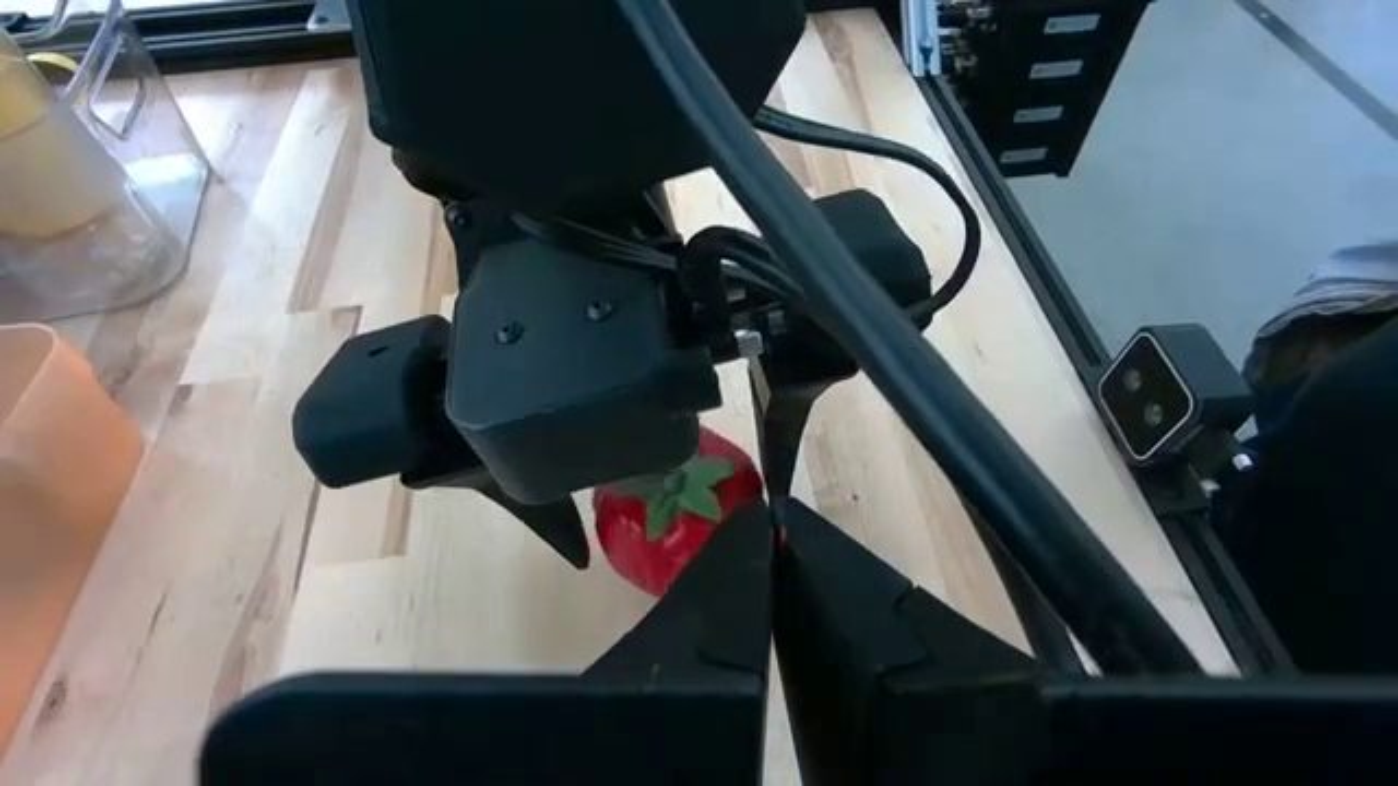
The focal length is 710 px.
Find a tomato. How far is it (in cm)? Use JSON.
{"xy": [671, 514], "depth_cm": 23.9}
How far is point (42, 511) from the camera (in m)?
0.276
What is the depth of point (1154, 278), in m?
1.558
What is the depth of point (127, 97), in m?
0.388
